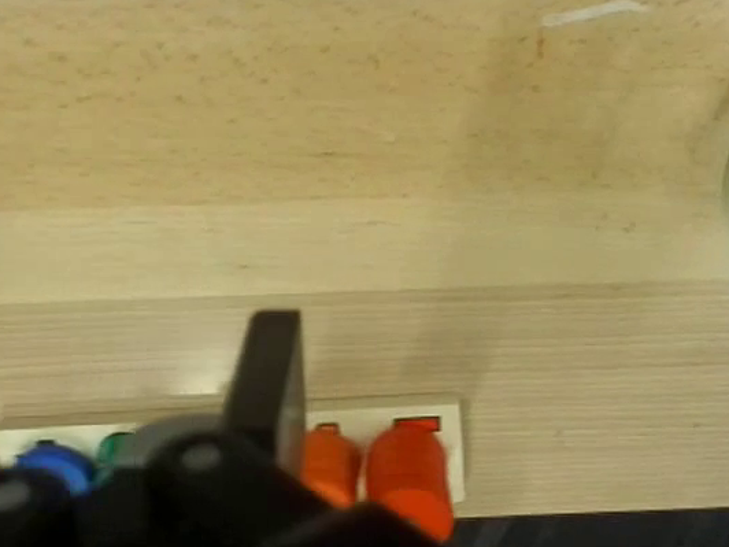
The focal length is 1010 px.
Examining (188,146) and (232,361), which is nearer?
(188,146)

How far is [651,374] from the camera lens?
0.460 metres

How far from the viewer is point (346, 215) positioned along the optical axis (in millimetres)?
435

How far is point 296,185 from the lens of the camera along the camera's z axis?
0.430m

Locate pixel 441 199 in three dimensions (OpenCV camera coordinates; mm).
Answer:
(34, -32, 431)

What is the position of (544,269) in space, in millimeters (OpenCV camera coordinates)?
(80, -2, 442)

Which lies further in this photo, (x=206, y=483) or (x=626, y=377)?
(x=626, y=377)

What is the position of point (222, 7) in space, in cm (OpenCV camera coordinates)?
(-5.5, -10.5, 40.5)

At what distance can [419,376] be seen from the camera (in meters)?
0.464

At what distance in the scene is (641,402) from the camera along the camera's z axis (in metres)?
0.466

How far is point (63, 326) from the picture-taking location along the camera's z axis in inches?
18.06

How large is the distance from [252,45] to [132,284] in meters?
0.119

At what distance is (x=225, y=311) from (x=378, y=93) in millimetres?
120

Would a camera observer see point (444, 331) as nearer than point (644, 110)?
No

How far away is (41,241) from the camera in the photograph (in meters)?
0.444

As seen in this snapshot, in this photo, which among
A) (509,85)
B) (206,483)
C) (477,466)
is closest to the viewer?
(206,483)

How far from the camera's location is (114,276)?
449 mm

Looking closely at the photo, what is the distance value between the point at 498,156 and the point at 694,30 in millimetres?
93

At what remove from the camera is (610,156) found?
42.2cm

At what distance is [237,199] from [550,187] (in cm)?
13.3

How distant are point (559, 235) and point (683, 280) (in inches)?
2.39

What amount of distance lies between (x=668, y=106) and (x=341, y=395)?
0.194 meters

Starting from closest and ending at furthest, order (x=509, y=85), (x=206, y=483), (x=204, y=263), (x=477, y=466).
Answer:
(x=206, y=483), (x=509, y=85), (x=204, y=263), (x=477, y=466)
